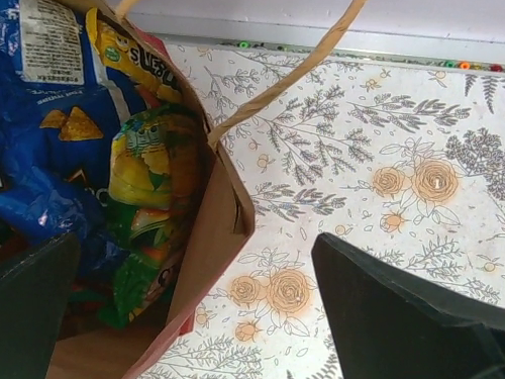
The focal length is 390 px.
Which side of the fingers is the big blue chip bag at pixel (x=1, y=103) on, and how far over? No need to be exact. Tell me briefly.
Looks like 14 cm to the left.
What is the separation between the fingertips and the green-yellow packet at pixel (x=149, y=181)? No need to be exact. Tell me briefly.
Around 11 cm, I'd say.
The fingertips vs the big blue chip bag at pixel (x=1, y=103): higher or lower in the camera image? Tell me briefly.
The fingertips are lower in the camera image.
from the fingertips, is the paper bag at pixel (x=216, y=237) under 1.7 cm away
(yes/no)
No.
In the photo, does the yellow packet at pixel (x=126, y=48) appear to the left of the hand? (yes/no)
Yes.
